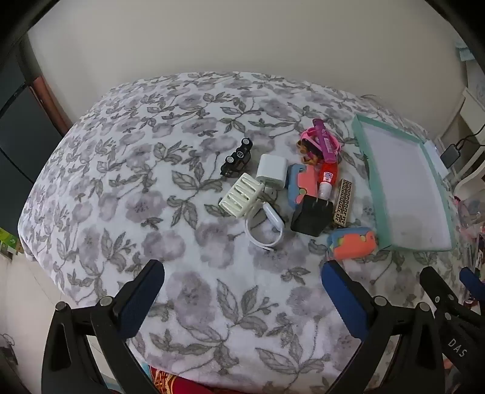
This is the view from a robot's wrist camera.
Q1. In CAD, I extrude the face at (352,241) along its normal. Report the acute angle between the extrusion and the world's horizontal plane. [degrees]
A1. 87

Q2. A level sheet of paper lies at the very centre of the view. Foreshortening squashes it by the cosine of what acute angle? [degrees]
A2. 30

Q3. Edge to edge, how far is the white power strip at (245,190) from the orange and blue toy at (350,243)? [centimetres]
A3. 10.2

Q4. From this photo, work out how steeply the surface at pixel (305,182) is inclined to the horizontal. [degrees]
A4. 4

